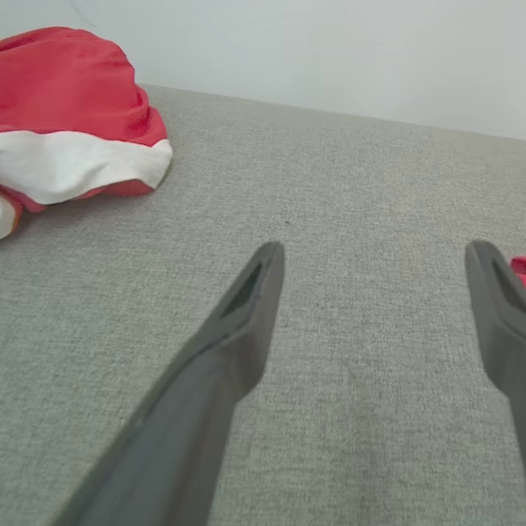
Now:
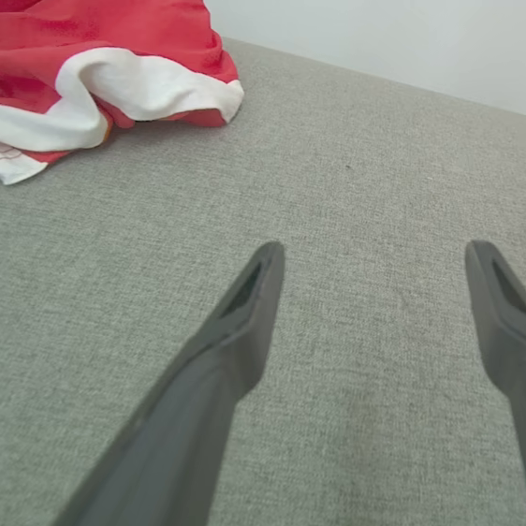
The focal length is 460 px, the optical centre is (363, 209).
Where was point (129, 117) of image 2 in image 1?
[37, 202]
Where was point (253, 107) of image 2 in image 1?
[184, 166]
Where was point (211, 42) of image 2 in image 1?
[137, 100]
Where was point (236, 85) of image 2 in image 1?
[163, 146]
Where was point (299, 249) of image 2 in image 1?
hidden
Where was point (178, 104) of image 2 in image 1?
[90, 181]
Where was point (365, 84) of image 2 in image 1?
[308, 123]
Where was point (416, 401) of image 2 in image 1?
[368, 494]
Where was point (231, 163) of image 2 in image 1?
[158, 235]
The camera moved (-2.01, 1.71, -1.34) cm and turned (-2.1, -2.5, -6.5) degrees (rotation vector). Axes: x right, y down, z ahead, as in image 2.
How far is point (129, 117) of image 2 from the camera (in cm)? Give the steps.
Same point in image 1: (37, 202)
Lens distortion: small
Corrected for the turn = (37, 202) rotated by (2.1, 2.5, 6.5) degrees = (69, 151)
Shift in x = 69 - 129 = -60 px
Pixels from centre = 69 - 363 = -294 px
Depth = (focal length × move right - pixels from centre × move ahead) / shift = (460 × (-2.01) - (-294) × (-1.34)) / (-60) = (-924.6 - 393.96) / (-60) = -1318.56 / (-60) = 22.0 cm
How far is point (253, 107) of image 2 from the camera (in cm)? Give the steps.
Same point in image 1: (184, 166)
Lens distortion: small
Corrected for the turn = (184, 166) rotated by (2.1, 2.5, 6.5) degrees = (213, 131)
Shift in x = 213 - 253 = -40 px
Pixels from centre = 213 - 363 = -150 px
Depth = (focal length × move right - pixels from centre × move ahead) / shift = (460 × (-2.01) - (-150) × (-1.34)) / (-40) = (-924.6 - 201) / (-40) = -1125.6 / (-40) = 28.1 cm
